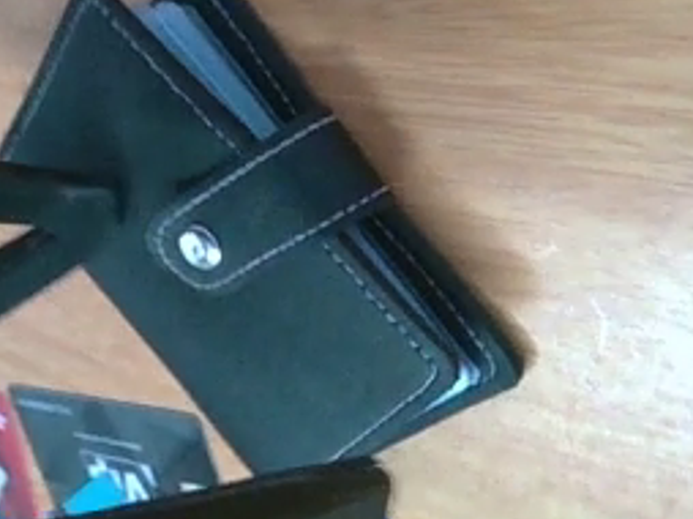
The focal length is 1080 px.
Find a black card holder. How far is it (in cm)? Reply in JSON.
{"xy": [271, 269], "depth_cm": 20.9}
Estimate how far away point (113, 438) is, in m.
0.311
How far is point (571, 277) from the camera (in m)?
0.188
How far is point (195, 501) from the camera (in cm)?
14.0
